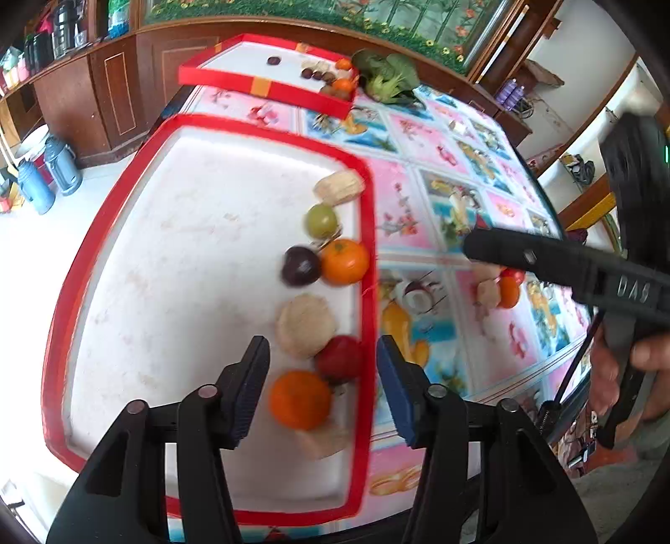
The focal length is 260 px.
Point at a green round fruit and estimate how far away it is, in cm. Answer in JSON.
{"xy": [322, 223], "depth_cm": 19.5}
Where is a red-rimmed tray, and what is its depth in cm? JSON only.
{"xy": [147, 310], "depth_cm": 14.2}
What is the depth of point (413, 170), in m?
0.303
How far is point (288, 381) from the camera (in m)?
0.134
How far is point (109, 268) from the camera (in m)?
0.141
